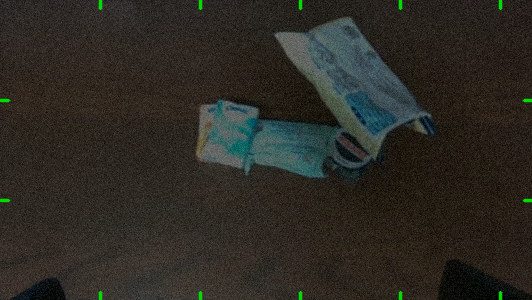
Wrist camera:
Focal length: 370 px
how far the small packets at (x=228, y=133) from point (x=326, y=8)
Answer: 0.276m.
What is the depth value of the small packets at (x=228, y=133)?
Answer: 0.438m.
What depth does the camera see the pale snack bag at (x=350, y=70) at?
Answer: 0.482m.
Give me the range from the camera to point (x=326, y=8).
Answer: 0.575m.
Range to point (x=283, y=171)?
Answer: 0.483m.
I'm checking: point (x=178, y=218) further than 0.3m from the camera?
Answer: Yes.
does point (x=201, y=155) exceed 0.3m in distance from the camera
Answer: Yes.
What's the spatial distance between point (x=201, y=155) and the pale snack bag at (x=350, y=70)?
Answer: 0.219m.
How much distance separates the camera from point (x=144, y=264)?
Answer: 0.434m.
